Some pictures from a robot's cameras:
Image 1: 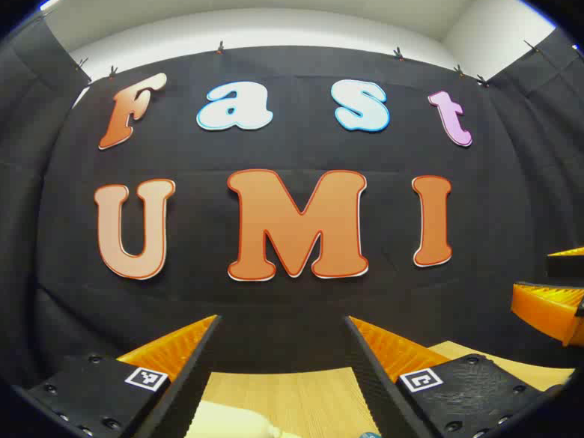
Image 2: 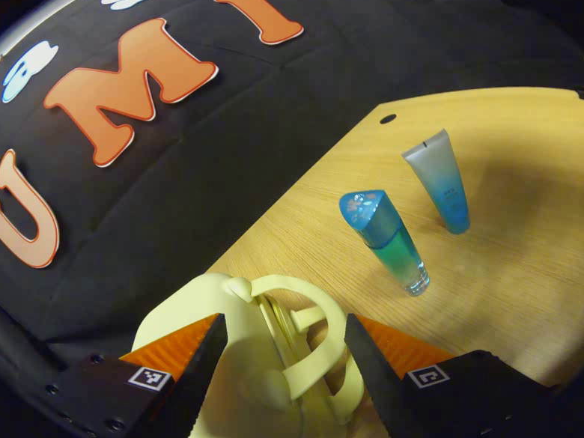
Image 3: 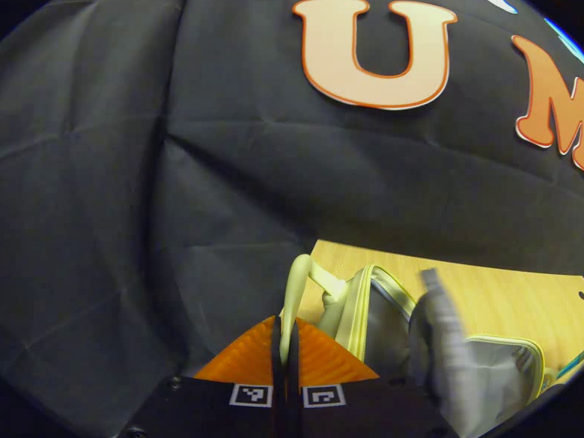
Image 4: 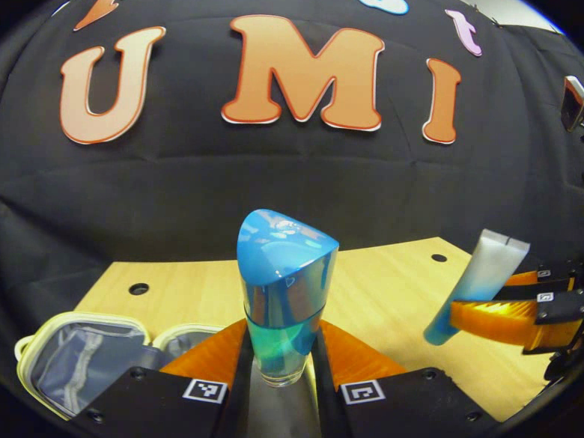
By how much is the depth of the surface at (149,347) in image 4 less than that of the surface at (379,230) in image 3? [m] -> 0.321 metres
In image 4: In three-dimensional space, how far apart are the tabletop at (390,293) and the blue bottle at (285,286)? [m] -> 0.517 metres
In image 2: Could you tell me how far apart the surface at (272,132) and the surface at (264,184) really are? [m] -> 0.165 metres
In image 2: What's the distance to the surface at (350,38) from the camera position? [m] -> 0.554 metres
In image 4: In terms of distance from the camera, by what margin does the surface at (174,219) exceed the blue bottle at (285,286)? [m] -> 0.478 metres
